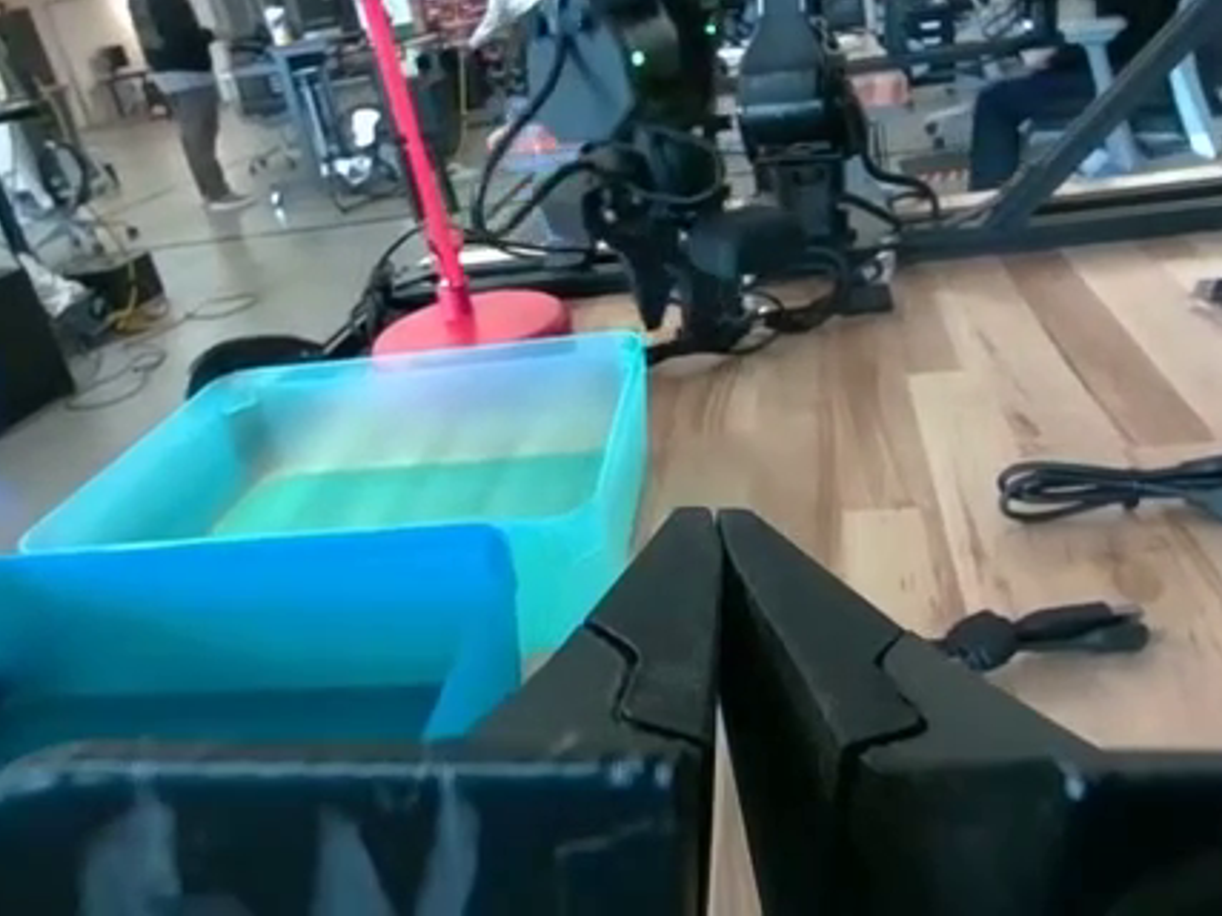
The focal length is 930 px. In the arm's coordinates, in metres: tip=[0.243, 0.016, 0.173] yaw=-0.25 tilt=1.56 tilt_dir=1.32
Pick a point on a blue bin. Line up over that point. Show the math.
Blue bin: at (321, 639)
Where the gripper would land: below the picture
Gap right in the picture ~ -0.151 m
Gap up in the picture ~ 0.208 m
Picture right, in the arm's axes = (cos(yaw), sin(yaw)) = (cos(-0.25), sin(-0.25)) = (0.969, -0.247)
Picture up, in the arm's axes = (-sin(yaw), cos(yaw)) = (0.247, 0.969)
Move = gap right * picture right + gap up * picture up = -0.151 * (0.969, -0.247) + 0.208 * (0.247, 0.969) = (-0.095, 0.239) m
Goal = tip + move = (0.243, 0.016) + (-0.095, 0.239) = (0.148, 0.255) m
Length of the move = sqrt((-0.095)**2 + 0.239**2) = 0.257 m
Lined up before the move (within 0.02 m)? 0.257 >= 0.02, so no
